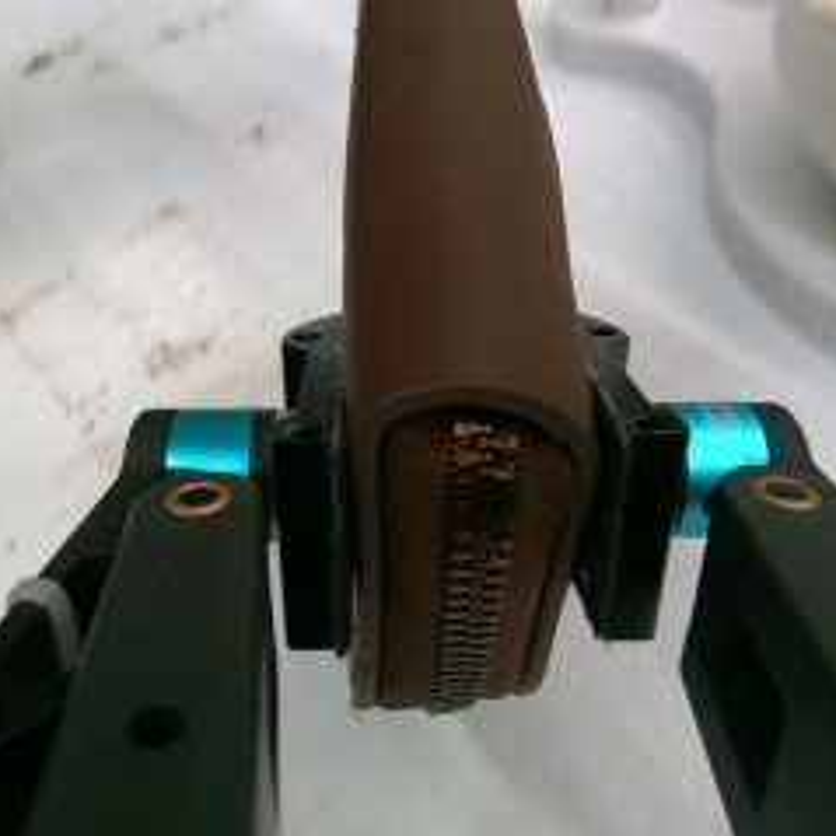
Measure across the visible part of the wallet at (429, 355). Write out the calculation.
True size ≈ 2.9 cm
Edge pixels: (344, 355), (585, 355)
Size in the image = 585 - 344 = 241 px
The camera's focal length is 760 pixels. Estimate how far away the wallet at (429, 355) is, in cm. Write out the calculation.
Distance from the camera = focal length · true size / size in the image = 760 · 2.9 / 241 = 9.1 cm
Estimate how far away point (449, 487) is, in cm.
8.8
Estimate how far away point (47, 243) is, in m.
0.288
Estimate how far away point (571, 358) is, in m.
0.090
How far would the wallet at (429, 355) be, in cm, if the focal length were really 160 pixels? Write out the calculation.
Distance from the camera = focal length · true size / size in the image = 160 · 2.9 / 241 = 1.9 cm
